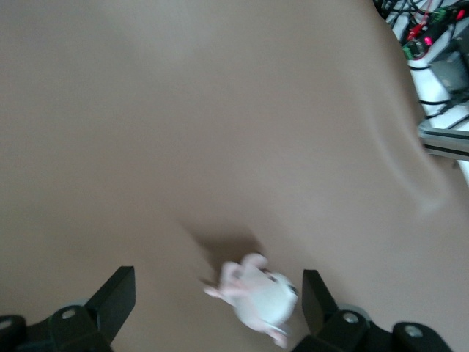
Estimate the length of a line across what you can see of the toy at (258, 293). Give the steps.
Actual span ≈ 17.9 cm
Endpoints: (223, 265), (288, 317)
Span in pixels = √((288 - 223)² + (317 - 265)²) = 83 px
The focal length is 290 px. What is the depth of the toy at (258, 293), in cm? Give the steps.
Depth = focal length × actual span / span in pixels = 290 × 17.9 / 83 = 62.5 cm
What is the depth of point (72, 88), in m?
0.514
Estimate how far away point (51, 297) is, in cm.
61.9
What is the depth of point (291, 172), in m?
0.584
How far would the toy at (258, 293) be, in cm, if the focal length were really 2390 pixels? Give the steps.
Depth = focal length × actual span / span in pixels = 2390 × 17.9 / 83 = 515.4 cm
